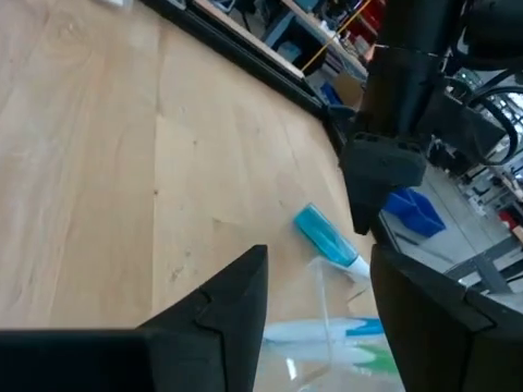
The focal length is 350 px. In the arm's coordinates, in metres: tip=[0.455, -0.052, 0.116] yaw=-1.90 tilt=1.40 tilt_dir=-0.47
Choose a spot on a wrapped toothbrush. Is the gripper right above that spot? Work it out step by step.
Wrapped toothbrush: at (316, 331)
Spot straight below the gripper: below the picture
Offset right in the picture ≈ 0.064 m
Offset up in the picture ≈ 0.041 m
Picture right, in the arm's axes = (cos(yaw), sin(yaw)) = (cos(-1.90), sin(-1.90)) = (-0.323, -0.946)
Picture up, in the arm's axes = (-sin(yaw), cos(yaw)) = (0.946, -0.323)
Move = offset right × picture right + offset up × picture up = 0.064 × (-0.323, -0.946) + 0.041 × (0.946, -0.323) = (0.018, -0.074) m
New position = tip + move = (0.455, -0.052) + (0.018, -0.074) = (0.473, -0.126) m
Length of the move = √(0.018² + (-0.074)²) = 0.076 m
Lined up (within 0.02 m)? 0.076 ≥ 0.02, so no
